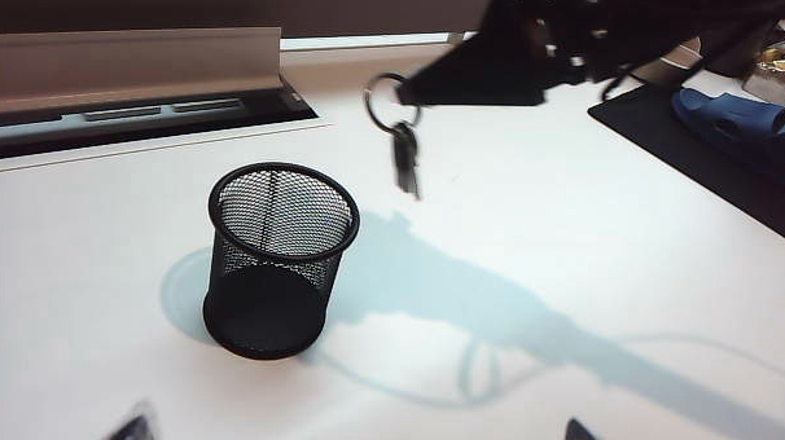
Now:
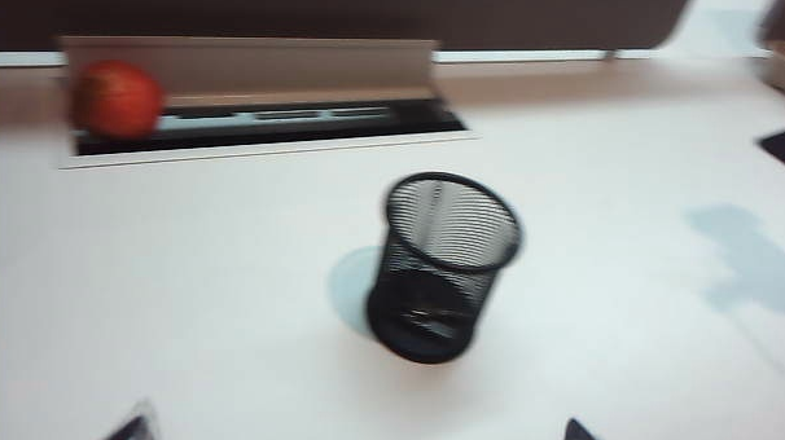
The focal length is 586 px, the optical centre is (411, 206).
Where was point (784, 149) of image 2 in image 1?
[612, 118]
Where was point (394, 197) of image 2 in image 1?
[224, 192]
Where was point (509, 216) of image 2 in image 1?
[345, 200]
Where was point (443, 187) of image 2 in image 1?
[276, 176]
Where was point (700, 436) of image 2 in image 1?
[539, 391]
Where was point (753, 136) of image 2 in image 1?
[588, 109]
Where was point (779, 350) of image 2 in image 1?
[609, 303]
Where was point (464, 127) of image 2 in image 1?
[313, 115]
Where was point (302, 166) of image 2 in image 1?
[134, 167]
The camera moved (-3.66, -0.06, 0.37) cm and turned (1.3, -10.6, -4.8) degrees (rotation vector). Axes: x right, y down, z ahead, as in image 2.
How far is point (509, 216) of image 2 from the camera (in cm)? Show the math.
In image 1: (345, 200)
Lens distortion: small
Without the rotation = (345, 200) rotated by (-1.3, 10.6, 4.8) degrees = (454, 212)
Disparity in x = 454 - 509 = -55 px
Pixels from centre = 454 - 411 = 43 px
Depth = (focal length · move right - pixels from centre · move ahead) / disparity = (586 · (-3.66) - 43 · 0.37) / (-55) = (-2144.76 - 15.91) / (-55) = -2160.67 / (-55) = 39.3 cm
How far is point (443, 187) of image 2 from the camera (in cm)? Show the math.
In image 1: (276, 176)
Lens distortion: small
Without the rotation = (276, 176) rotated by (-1.3, 10.6, 4.8) degrees = (389, 183)
Disparity in x = 389 - 443 = -54 px
Pixels from centre = 389 - 411 = -22 px
Depth = (focal length · move right - pixels from centre · move ahead) / disparity = (586 · (-3.66) - (-22) · 0.37) / (-54) = (-2144.76 - (-8.14)) / (-54) = -2136.62 / (-54) = 39.6 cm
